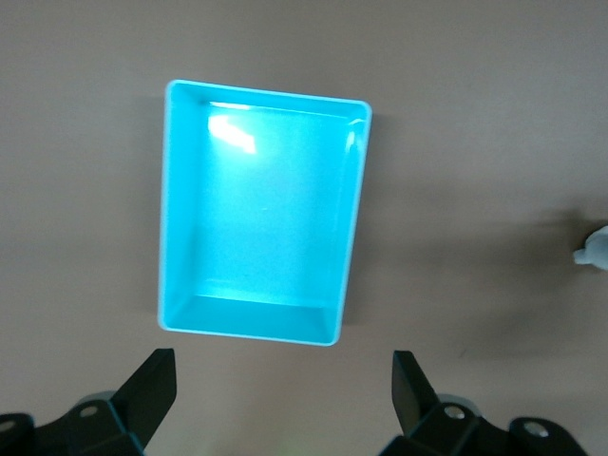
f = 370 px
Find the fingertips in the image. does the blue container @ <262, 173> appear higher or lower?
Higher

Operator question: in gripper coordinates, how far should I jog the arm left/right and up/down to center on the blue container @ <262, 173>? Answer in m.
Left: 0.057 metres / up: 0.115 metres

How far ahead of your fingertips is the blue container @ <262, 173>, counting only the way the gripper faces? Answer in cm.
39.8 centimetres

